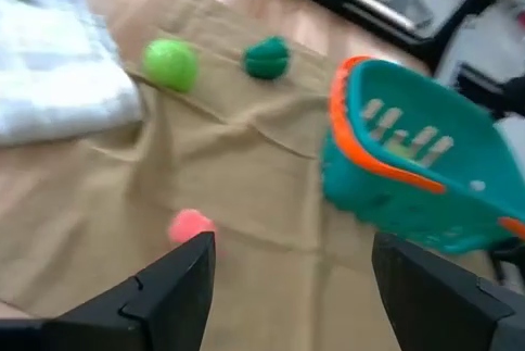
How far does the tan cloth located at column 219, row 154 sit to either side of the jaws, in millimetres?
=> 57 mm to the left.
Which way and how far, horizontally and vertically, to line the fingers up with the green ball located at column 169, row 62, in millimetres?
=> 103 mm to the left / 55 mm up.
How far ahead of the fingertips is the tan cloth located at column 219, row 154, measured along the gripper's pointing direction, in millimetres?
=> Approx. 223 mm.
